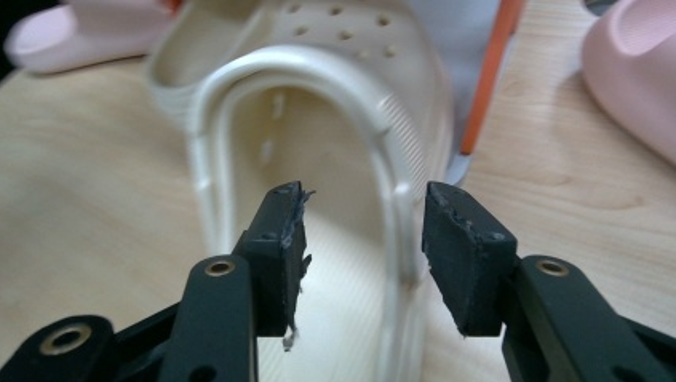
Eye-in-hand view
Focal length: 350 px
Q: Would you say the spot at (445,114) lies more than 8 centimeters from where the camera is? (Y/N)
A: Y
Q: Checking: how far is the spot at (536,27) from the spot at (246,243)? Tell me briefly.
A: Close to 27.9 centimeters.
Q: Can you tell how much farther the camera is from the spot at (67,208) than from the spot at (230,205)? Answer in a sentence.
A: The spot at (67,208) is 10.2 centimeters farther back.
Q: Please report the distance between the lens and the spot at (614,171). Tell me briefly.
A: Roughly 19.1 centimeters.
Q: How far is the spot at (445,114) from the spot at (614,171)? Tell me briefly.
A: ~9.7 centimeters
